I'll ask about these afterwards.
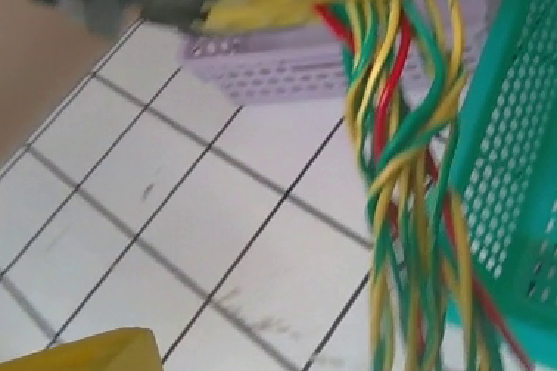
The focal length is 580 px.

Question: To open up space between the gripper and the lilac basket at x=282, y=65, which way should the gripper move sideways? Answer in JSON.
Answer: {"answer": "right"}

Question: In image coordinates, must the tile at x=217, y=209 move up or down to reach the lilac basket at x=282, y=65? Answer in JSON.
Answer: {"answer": "up"}

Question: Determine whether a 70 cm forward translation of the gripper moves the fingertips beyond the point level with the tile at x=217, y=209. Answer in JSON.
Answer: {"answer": true}

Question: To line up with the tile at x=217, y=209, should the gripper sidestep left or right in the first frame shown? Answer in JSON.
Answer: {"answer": "left"}

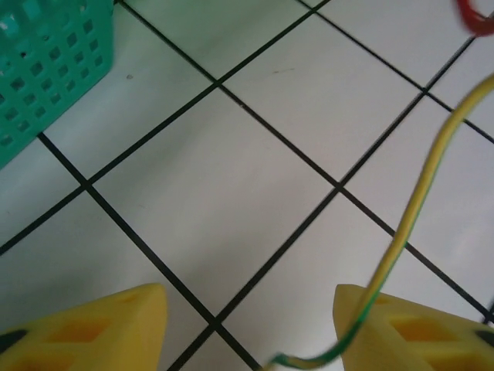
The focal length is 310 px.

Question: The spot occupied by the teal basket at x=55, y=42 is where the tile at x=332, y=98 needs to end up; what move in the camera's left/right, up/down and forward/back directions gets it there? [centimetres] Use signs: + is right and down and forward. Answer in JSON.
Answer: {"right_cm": -14, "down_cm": -1, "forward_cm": -7}

